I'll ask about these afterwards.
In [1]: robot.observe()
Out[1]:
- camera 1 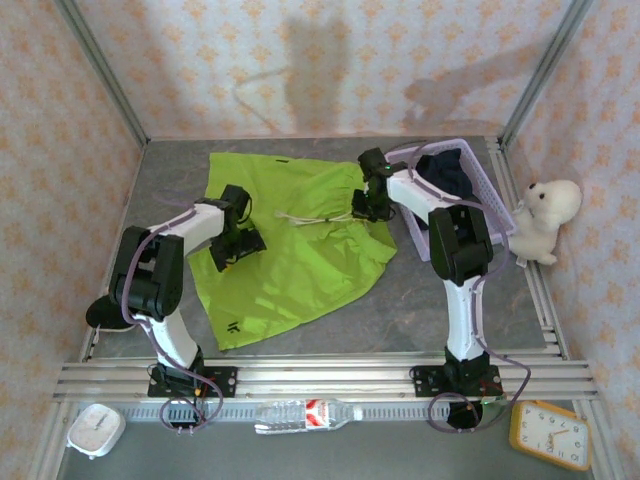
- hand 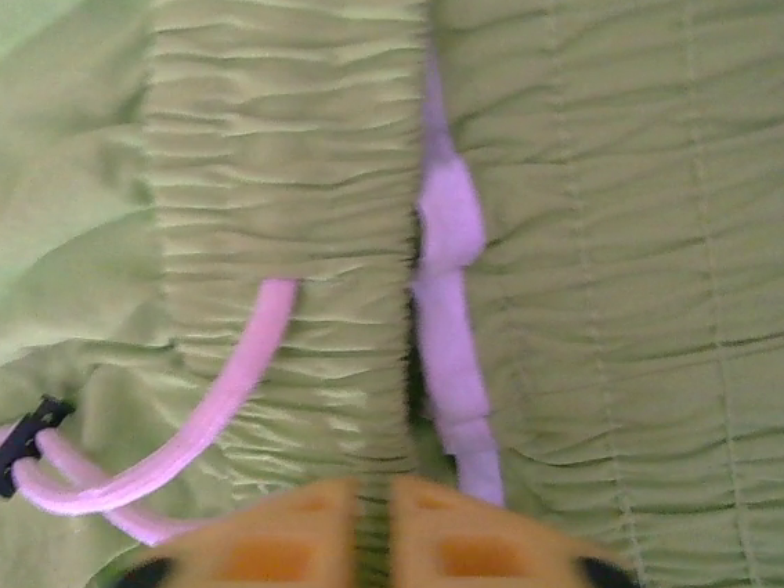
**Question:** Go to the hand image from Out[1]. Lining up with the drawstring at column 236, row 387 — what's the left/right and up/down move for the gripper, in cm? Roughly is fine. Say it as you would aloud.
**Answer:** two centimetres left; two centimetres up

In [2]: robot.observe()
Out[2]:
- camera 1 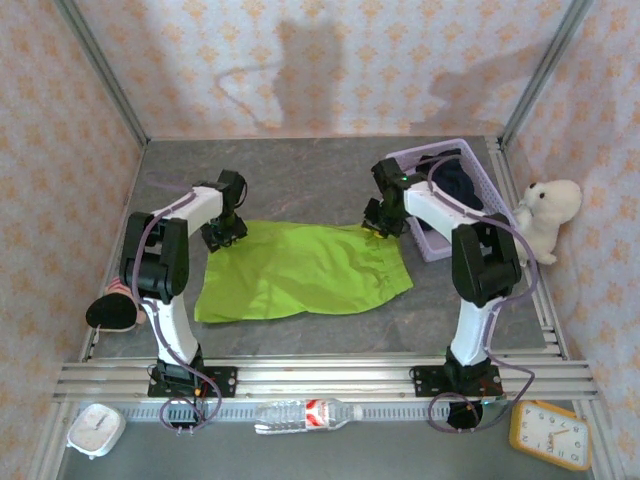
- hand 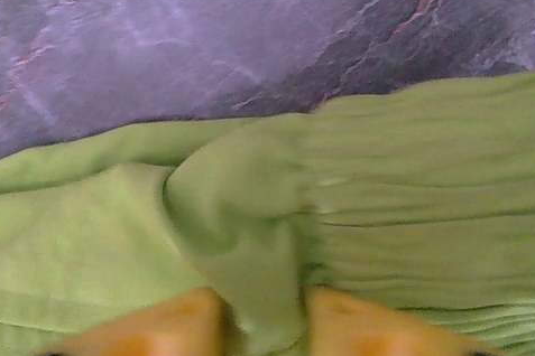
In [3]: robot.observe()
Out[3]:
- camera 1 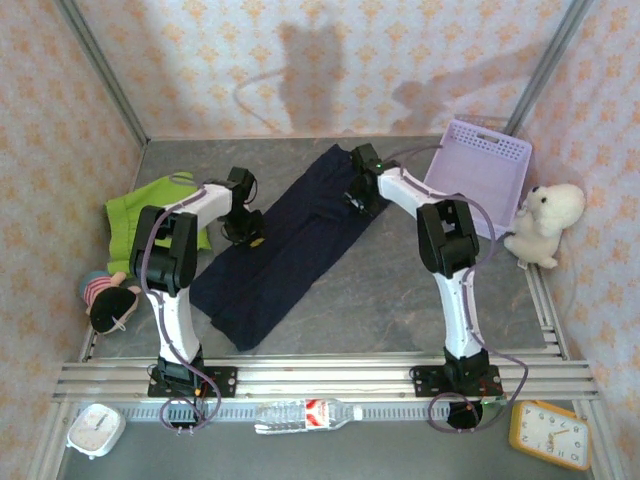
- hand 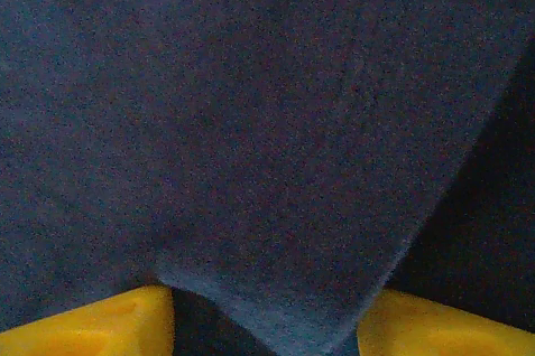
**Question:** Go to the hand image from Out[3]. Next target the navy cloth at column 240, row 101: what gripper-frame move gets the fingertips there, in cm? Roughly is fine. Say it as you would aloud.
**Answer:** zero centimetres left; four centimetres up; one centimetre forward

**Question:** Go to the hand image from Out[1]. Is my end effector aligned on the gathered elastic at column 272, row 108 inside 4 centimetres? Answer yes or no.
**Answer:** no

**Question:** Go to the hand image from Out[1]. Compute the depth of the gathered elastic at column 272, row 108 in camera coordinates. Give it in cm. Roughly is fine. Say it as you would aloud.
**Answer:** nine centimetres

